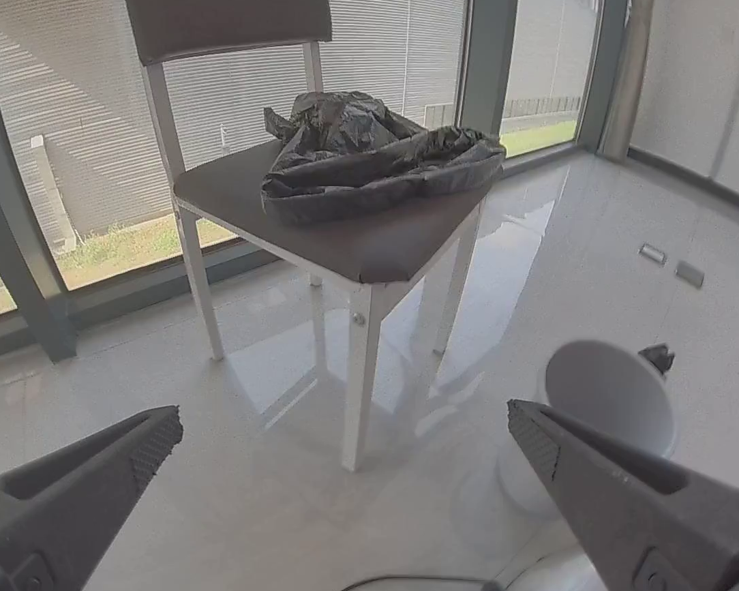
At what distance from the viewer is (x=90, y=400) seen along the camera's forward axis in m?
0.583

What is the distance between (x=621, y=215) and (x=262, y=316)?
154.6 cm

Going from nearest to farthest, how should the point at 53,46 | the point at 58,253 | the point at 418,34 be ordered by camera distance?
the point at 53,46 → the point at 58,253 → the point at 418,34

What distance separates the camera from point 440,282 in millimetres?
974

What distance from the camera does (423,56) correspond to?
1.017 m

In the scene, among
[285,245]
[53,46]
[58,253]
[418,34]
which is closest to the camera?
[285,245]

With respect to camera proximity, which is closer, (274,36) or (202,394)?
(274,36)

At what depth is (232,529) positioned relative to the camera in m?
0.475

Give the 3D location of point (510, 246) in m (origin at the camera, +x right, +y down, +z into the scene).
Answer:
(0.472, -0.152, 1.134)

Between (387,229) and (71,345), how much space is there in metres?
0.789

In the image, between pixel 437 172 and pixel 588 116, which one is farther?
pixel 588 116

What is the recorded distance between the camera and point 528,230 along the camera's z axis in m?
1.217

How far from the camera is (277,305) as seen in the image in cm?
85.8

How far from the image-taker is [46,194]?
570 millimetres

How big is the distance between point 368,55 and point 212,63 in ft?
1.608

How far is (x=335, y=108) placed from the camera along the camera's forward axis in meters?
0.431

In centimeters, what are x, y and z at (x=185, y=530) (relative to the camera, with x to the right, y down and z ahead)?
(-27.0, 37.5, 45.7)

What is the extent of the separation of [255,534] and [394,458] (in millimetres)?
257

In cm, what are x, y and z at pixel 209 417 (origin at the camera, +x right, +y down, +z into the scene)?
(-29.2, 23.7, 61.4)

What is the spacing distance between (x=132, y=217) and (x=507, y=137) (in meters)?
1.637

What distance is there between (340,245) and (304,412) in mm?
439

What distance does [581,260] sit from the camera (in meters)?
1.099
